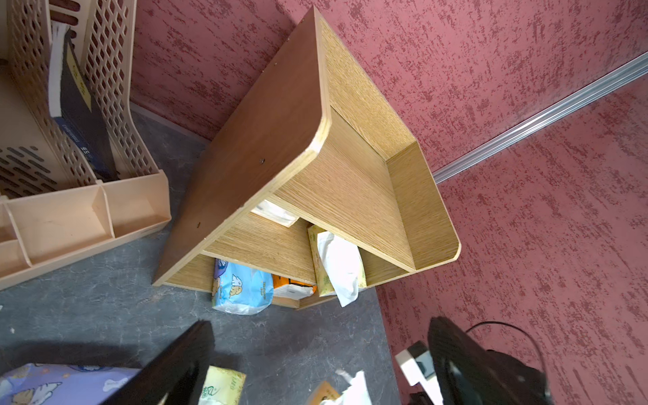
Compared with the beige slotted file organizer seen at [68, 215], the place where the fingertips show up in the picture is lower.
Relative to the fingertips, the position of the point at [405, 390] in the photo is lower.
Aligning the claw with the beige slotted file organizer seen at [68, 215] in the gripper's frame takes 0.354 m to the left and 0.072 m down.
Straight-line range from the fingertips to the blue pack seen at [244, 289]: 0.377 m.
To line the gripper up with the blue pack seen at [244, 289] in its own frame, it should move 0.145 m to the left and 0.243 m down.
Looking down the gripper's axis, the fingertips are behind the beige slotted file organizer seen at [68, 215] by 0.212 m.
